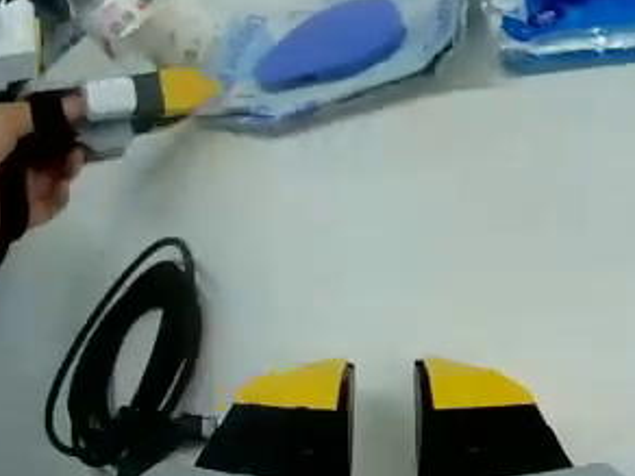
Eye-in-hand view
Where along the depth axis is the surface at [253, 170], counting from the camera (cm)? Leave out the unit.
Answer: 24.2
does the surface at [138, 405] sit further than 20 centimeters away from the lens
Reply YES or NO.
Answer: NO
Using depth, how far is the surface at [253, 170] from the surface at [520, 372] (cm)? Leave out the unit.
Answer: 17.4
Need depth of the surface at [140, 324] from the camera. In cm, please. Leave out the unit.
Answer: 22.7
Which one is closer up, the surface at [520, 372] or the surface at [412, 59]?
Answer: surface at [520, 372]
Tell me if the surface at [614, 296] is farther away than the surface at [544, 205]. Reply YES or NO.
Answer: NO
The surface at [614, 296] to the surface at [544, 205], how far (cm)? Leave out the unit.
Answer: 4.0
